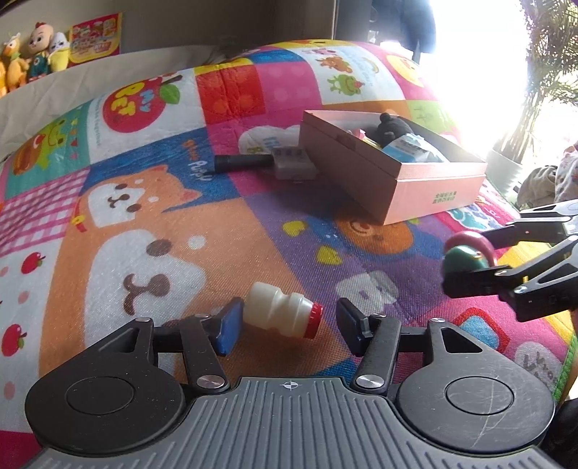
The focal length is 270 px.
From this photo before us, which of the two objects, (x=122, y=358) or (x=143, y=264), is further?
(x=143, y=264)

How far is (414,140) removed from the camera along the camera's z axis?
318 millimetres

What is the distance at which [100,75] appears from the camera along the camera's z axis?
0.668m

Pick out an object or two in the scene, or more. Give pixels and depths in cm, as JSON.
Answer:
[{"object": "colourful patchwork play mat", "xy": [144, 223], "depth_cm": 23.2}, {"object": "red cap", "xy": [313, 320], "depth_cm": 13.3}, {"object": "black handle", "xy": [245, 163], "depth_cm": 32.8}]

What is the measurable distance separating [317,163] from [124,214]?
247mm

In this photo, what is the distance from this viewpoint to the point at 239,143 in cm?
39.5

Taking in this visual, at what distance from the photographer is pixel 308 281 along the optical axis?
0.644ft

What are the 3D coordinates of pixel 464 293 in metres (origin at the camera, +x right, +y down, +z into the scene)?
(0.109, 0.035, 0.142)

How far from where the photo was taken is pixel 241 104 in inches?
15.37

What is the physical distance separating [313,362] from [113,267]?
0.167 m

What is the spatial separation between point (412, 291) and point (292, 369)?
0.115 metres

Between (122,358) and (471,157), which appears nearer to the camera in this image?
(122,358)

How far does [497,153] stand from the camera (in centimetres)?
131.1

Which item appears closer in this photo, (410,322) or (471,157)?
(410,322)

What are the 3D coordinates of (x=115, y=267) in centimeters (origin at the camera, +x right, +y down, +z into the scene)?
(-14.1, 2.4, 18.4)

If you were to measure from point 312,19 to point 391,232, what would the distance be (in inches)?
30.14

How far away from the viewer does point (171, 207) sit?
0.840ft

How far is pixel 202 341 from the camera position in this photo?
0.079 meters
